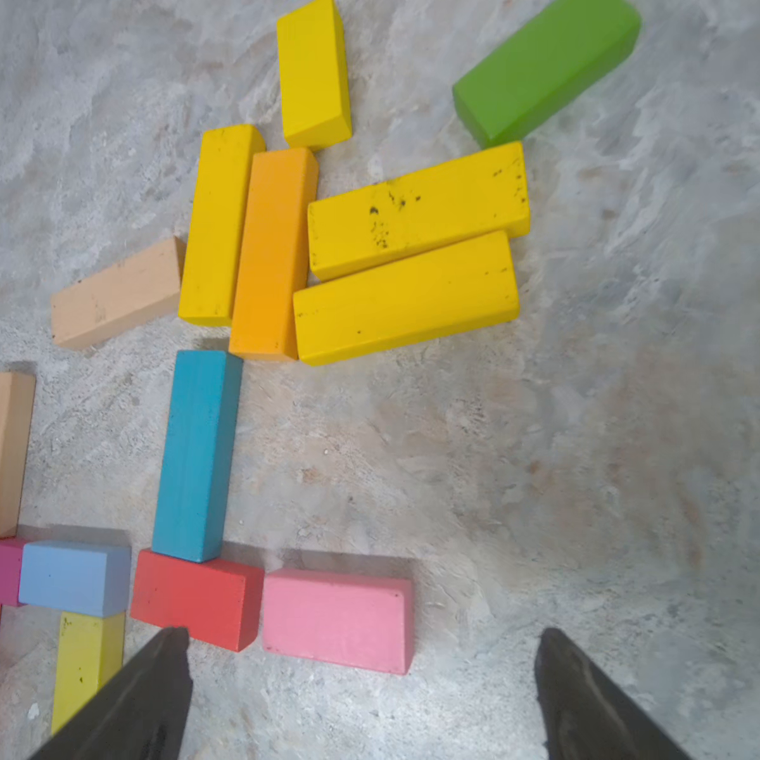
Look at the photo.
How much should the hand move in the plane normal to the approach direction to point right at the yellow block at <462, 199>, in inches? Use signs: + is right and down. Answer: [1.6, -3.1]
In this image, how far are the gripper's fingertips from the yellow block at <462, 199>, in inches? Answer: 5.9
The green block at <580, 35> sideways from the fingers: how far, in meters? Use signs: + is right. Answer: 0.081
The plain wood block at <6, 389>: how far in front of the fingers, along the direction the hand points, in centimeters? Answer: 16.3
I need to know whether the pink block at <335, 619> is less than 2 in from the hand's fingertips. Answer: no
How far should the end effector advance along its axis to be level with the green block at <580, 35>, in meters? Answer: 0.137
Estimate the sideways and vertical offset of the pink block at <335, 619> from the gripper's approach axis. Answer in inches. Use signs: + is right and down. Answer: [-0.4, 2.2]
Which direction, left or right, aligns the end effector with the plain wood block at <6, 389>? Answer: left
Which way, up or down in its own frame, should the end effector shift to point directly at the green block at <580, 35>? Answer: up
